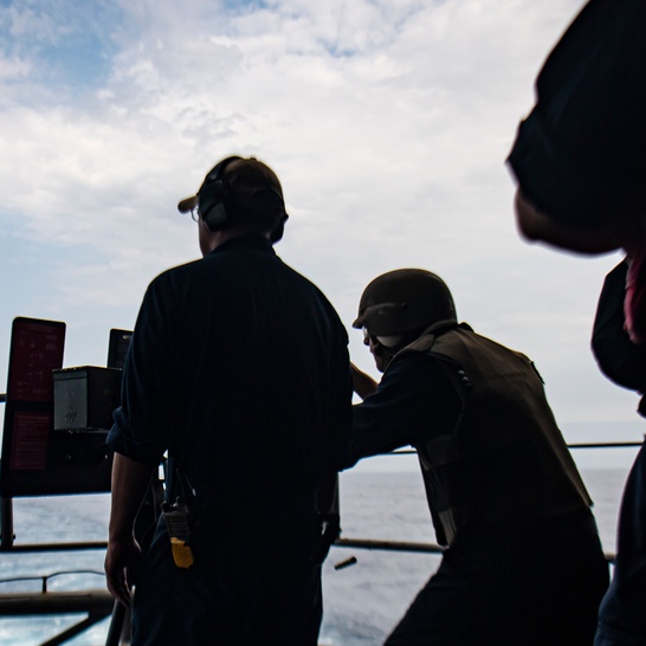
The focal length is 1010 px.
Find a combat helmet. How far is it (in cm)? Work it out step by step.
Pixel: (404, 303)
Endpoints: (357, 314), (450, 294)
Size in pixels = sqrt((450 - 357)**2 + (314 - 294)**2) = 95 px
Actual size ~ 25.7 cm
Distance from the camera = focal length * actual size / size in pixels = 1010 * 25.7 / 95 = 273.2 cm
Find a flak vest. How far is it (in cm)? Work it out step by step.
Pixel: (495, 440)
Endpoints: (464, 324), (514, 523)
Size in pixels = sqrt((514 - 464)**2 + (523 - 324)**2) = 205 px
Actual size ~ 49.3 cm
Distance from the camera = focal length * actual size / size in pixels = 1010 * 49.3 / 205 = 242.9 cm
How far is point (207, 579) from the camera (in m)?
2.10
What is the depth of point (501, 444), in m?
2.43
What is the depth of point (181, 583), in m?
2.10
